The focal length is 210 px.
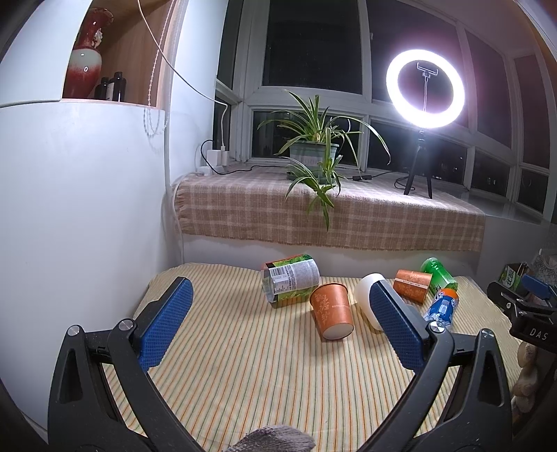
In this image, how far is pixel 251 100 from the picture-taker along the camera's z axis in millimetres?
1081

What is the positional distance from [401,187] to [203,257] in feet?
2.233

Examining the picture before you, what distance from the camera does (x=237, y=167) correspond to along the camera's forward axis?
0.884 m

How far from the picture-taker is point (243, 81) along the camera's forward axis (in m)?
1.020

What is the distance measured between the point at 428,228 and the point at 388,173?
782mm

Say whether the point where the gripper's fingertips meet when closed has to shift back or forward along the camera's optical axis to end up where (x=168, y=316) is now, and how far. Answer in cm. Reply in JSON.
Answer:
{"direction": "back", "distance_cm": 5.1}

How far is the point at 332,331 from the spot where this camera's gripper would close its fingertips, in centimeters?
23.3

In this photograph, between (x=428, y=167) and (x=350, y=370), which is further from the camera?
(x=428, y=167)

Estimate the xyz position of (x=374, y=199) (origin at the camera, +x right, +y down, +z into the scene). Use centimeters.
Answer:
(22.7, -5.0, 47.1)

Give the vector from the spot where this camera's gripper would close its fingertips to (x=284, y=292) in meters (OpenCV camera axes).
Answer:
(0.010, 0.098, 0.244)

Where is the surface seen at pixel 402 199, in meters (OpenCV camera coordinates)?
(0.316, -0.053, 0.483)

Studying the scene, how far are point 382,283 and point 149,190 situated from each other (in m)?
0.500

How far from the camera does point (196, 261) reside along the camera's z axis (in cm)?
56.6

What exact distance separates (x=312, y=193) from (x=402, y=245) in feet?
0.924

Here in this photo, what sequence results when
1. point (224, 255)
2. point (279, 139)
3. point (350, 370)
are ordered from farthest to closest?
point (279, 139), point (224, 255), point (350, 370)

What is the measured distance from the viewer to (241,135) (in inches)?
44.66

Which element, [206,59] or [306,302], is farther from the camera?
[206,59]

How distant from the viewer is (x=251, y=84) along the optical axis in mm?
1045

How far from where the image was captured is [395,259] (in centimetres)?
51.2

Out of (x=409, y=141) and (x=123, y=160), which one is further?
(x=409, y=141)

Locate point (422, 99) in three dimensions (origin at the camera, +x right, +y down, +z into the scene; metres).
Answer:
(0.434, -0.365, 0.461)

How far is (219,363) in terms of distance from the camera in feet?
0.828

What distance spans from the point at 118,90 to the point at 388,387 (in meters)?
0.835

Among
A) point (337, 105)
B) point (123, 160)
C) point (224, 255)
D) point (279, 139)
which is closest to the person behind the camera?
point (123, 160)

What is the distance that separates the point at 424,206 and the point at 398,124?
34.84 inches

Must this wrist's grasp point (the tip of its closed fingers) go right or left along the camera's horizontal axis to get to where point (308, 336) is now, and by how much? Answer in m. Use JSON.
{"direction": "right", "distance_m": 0.051}

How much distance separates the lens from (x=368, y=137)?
1100 mm
